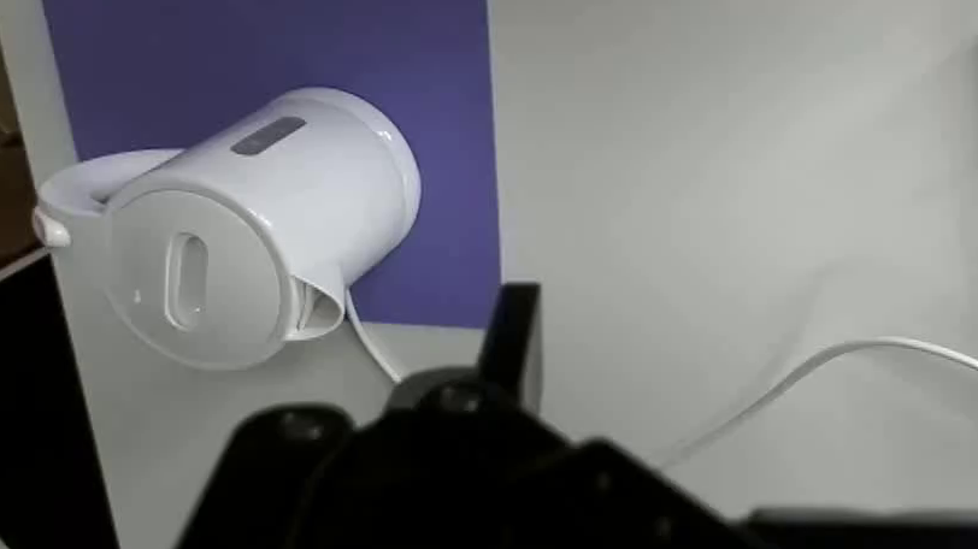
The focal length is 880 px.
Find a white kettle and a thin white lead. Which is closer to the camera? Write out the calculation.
White kettle: pixel (252, 231), depth ≈ 50.7 cm
Thin white lead: pixel (890, 342), depth ≈ 65.2 cm
Depths: 50.7 < 65.2
Answer: white kettle
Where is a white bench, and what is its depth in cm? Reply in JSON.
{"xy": [710, 49], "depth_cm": 59.0}
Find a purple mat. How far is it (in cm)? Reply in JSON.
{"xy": [432, 49], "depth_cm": 61.4}
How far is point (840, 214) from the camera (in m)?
0.62
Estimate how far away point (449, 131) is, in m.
0.64
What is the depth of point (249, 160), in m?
0.53
